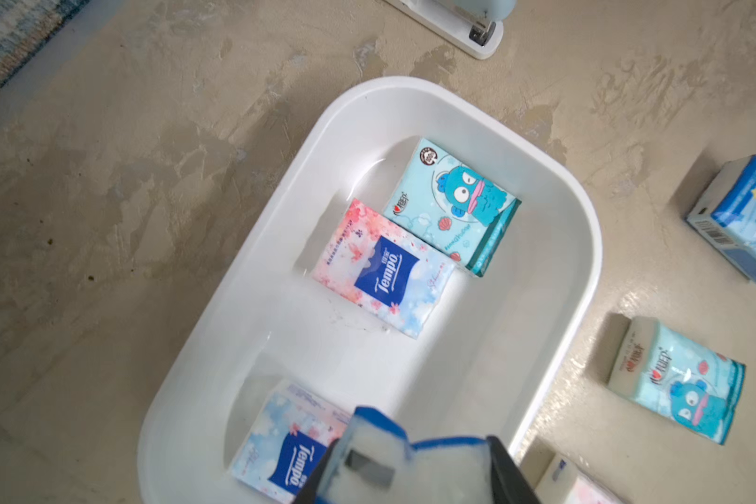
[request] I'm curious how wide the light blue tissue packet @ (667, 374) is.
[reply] around 51 millimetres
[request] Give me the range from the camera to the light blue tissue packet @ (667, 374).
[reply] around 204 millimetres
